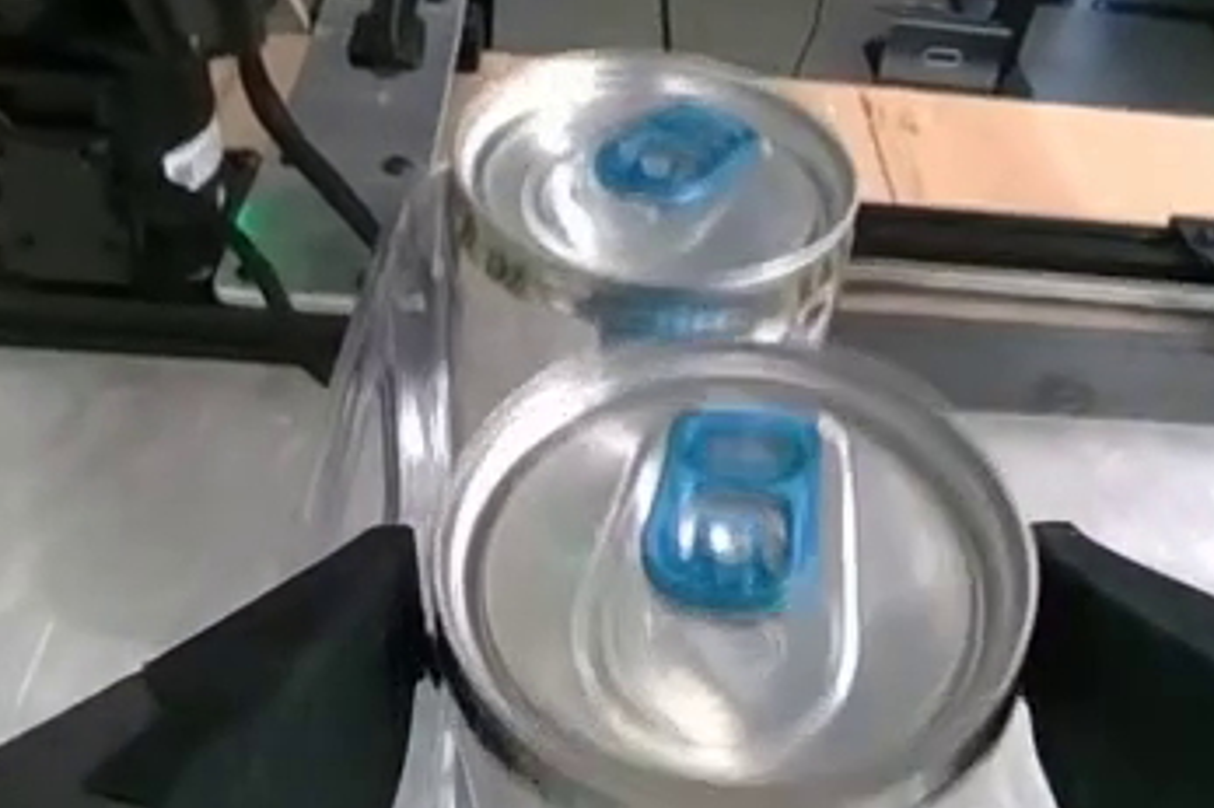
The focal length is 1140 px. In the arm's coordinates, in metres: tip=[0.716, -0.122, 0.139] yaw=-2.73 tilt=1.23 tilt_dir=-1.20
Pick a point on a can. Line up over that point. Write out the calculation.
Can: pixel (725, 585)
Spot straight below the gripper: (726, 570)
Offset right in the image ≈ -0.003 m
Offset up in the image ≈ -0.011 m
Image right, in the arm's axes = (cos(yaw), sin(yaw)) = (cos(-2.73), sin(-2.73)) = (-0.916, -0.400)
Image up, in the arm's axes = (-sin(yaw), cos(yaw)) = (0.400, -0.916)
Move = offset right × image right + offset up × image up = -0.003 × (-0.916, -0.400) + (-0.011) × (0.400, -0.916) = (-0.002, 0.011) m
Goal = tip + move = (0.716, -0.122) + (-0.002, 0.011) = (0.714, -0.111) m
Length of the move = √((-0.002)² + 0.011²) = 0.011 m
Already lined up (within 0.02 m)? 0.011 < 0.02, so yes
